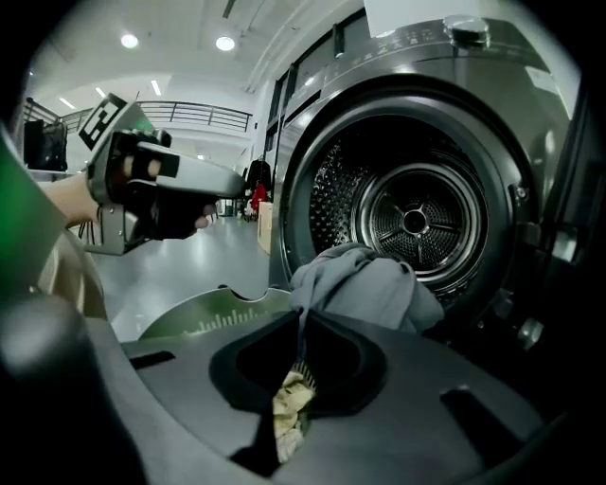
Estimate the distance between the camera and the spot at pixel (270, 147). Answer in centimetres. Just the number.
=> 361.8
depth from camera for the spot at pixel (266, 141)
Answer in centimetres. Just the number.
=> 364.3
What's the range from the camera to the spot at pixel (258, 196) (centimetres)? Just the number.
=> 297.5
Along the viewing direction, how far away is the spot at pixel (361, 199) (centimetres)? Just the number.
=> 64.7
